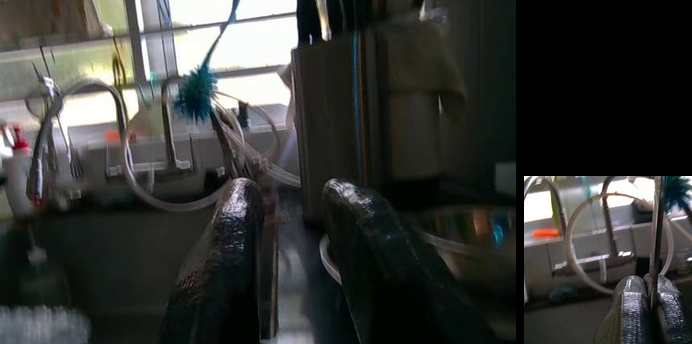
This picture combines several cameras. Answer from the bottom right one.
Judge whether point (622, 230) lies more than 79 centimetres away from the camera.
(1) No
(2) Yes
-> (1) No
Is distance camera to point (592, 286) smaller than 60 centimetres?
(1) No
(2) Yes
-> (2) Yes
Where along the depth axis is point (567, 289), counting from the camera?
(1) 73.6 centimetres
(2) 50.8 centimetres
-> (2) 50.8 centimetres
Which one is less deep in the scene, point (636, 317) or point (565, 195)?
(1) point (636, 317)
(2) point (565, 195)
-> (1) point (636, 317)
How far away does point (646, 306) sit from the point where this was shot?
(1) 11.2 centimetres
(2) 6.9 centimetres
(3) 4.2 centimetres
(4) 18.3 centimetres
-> (2) 6.9 centimetres
